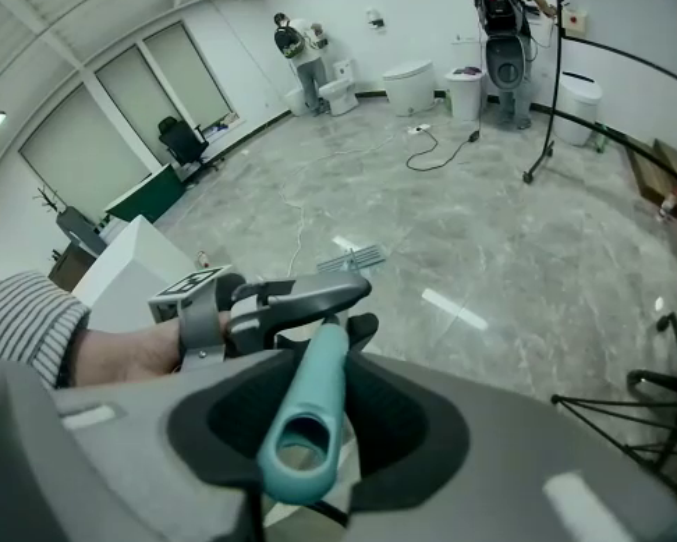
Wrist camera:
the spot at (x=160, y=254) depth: 1.00 m
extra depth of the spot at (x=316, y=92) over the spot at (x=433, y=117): 0.82 m
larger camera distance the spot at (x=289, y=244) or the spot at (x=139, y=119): the spot at (x=139, y=119)
